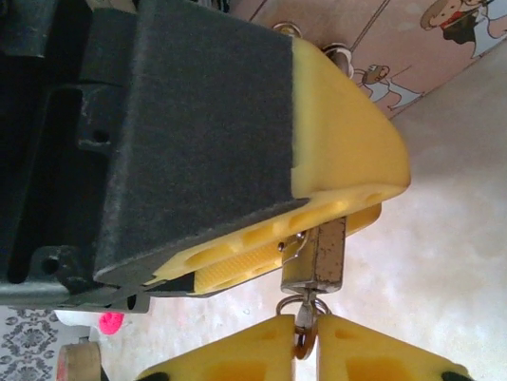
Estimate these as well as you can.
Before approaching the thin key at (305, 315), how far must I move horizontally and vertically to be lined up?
Left: 0.0 cm / up: 0.5 cm.
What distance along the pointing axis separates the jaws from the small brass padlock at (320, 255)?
About 0.9 cm.
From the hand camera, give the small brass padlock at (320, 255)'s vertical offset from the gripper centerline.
Up: 1.8 cm.
